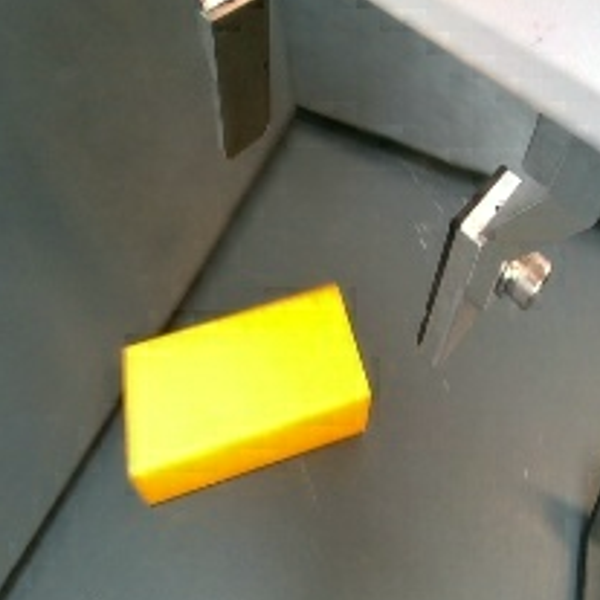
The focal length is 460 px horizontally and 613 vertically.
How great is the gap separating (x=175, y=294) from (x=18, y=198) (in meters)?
0.077

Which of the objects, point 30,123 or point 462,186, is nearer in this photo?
point 30,123

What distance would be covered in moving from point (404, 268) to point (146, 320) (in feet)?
0.463

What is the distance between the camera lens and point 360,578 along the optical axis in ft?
0.600

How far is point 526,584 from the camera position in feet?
0.594

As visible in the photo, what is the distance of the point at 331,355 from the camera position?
0.652 feet

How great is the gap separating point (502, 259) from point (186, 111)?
196 millimetres

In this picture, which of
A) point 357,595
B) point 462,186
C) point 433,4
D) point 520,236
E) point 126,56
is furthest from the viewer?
point 462,186

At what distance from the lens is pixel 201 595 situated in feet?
0.591

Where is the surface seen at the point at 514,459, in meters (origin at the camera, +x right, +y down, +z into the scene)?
(0.099, 0.055, 0.206)

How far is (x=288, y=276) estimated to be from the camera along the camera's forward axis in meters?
0.256

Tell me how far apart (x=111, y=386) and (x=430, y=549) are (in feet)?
0.500

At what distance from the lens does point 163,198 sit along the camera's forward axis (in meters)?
0.239

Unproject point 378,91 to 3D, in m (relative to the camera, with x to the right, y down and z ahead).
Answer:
(0.051, -0.102, 0.297)

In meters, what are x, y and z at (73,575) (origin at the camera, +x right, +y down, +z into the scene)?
(-0.093, 0.085, 0.184)

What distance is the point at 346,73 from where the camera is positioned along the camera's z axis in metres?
0.303

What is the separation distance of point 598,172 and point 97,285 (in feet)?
0.646

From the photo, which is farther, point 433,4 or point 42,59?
point 42,59

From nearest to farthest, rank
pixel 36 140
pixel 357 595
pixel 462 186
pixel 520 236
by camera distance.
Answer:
pixel 520 236
pixel 357 595
pixel 36 140
pixel 462 186

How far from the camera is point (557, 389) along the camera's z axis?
0.728 ft

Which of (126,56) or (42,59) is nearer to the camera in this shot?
(42,59)

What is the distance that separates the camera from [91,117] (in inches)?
8.56

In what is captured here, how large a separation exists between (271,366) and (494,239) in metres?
0.111
